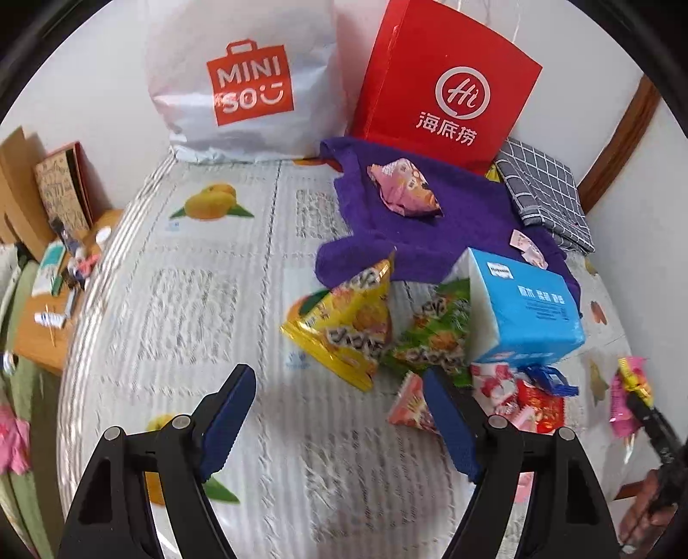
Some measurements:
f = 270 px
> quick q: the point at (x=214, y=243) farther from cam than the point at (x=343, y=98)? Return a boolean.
false
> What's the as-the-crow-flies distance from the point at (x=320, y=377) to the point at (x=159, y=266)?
0.163 metres
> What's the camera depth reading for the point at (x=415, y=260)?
0.212 metres
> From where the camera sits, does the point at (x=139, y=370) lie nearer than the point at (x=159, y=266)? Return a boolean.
true
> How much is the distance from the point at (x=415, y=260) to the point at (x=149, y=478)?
0.257 metres
